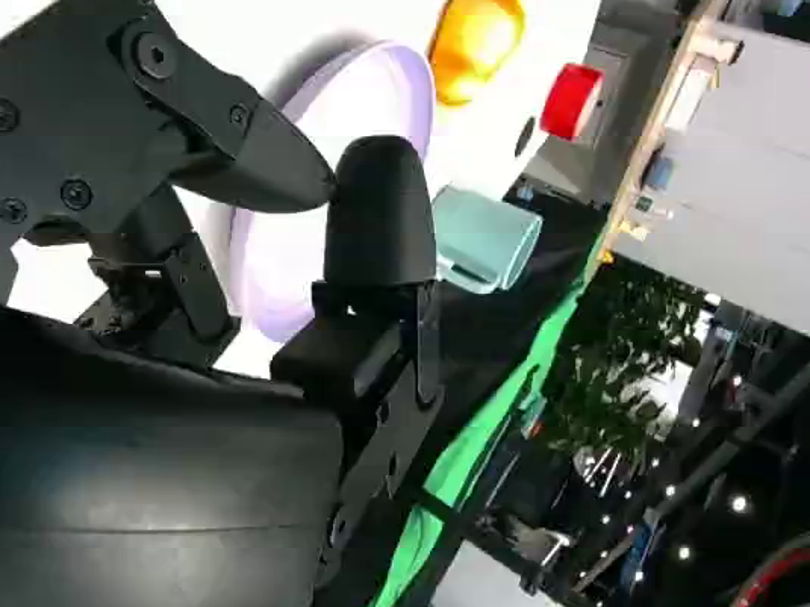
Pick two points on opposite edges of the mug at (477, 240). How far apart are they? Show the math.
Physical size ≈ 8.8 cm
Opposite edges: (462, 288), (491, 200)
Size in the image = √((491 − 462)² + (288 − 200)²) = 93 px
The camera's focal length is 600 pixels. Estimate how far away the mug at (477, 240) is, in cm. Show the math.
Depth = focal length × physical size / size in the image = 600 × 8.8 / 93 = 56.8 cm
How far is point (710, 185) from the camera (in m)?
2.233
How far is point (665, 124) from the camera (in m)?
2.094
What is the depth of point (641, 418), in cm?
423.2
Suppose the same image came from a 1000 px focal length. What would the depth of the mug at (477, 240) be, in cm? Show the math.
Depth = focal length × physical size / size in the image = 1000 × 8.8 / 93 = 94.6 cm
